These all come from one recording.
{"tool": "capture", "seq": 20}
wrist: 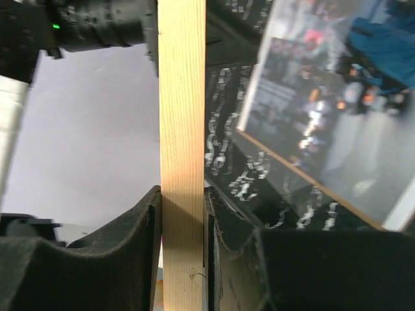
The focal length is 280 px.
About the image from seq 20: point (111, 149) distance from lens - 67 cm
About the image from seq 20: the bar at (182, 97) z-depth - 12 cm
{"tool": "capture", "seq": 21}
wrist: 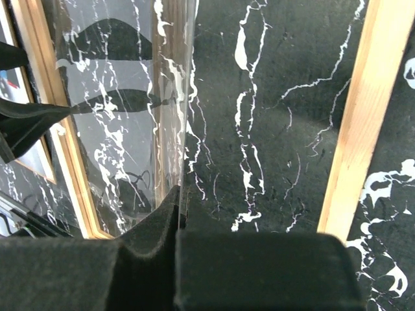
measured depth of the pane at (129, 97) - 27 cm
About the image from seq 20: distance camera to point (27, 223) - 34 cm
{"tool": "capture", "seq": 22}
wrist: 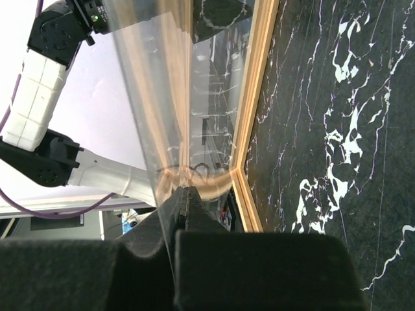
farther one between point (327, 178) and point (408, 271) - point (327, 178)
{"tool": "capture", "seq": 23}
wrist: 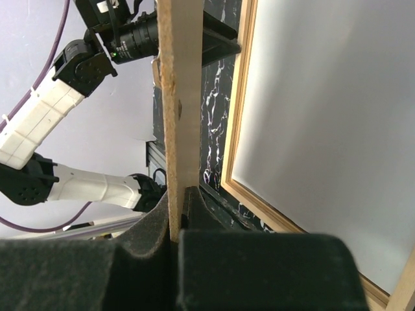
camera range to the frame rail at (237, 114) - 50 cm
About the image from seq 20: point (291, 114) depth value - 43 cm
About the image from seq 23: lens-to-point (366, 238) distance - 32 cm
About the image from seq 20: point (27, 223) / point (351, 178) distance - 41 cm
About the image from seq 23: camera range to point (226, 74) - 53 cm
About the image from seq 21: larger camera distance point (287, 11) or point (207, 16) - point (207, 16)
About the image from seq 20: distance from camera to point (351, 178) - 36 cm
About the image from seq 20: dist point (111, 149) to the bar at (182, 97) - 59 cm
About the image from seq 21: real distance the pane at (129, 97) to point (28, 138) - 12 cm
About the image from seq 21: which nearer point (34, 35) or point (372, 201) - point (372, 201)
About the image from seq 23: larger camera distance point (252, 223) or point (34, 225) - point (34, 225)
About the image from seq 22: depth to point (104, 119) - 85 cm
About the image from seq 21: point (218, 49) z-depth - 20 cm
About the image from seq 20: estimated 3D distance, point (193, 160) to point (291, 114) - 34 cm
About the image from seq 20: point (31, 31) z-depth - 24 cm
